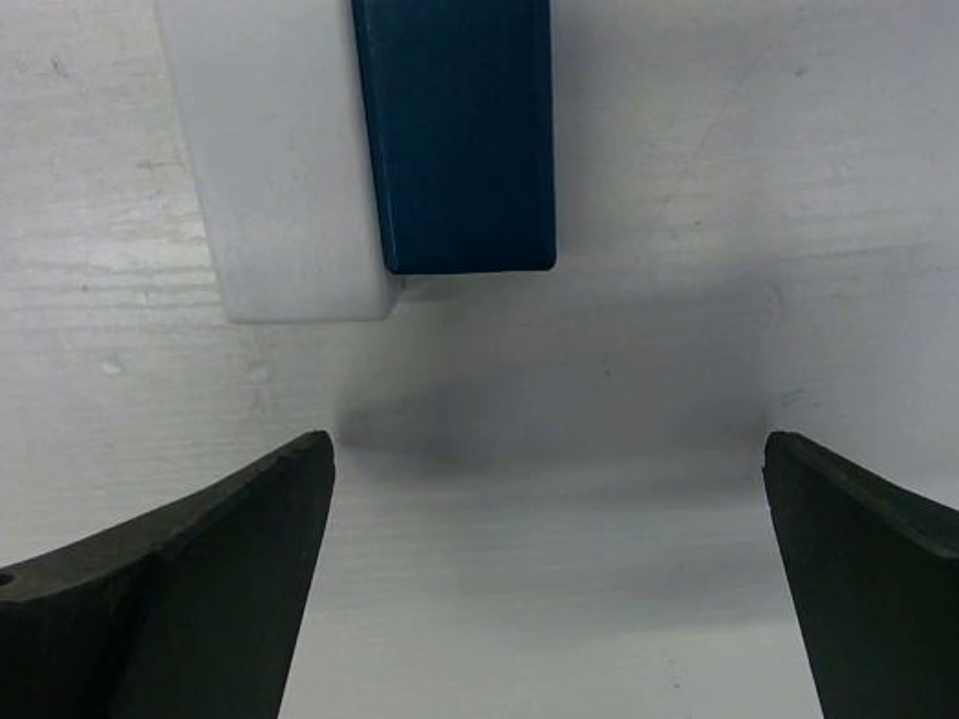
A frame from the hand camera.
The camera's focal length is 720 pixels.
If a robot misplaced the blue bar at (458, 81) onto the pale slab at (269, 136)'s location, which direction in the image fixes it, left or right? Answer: Right.
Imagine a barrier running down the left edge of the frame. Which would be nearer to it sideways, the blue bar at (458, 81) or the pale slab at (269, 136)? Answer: The pale slab.
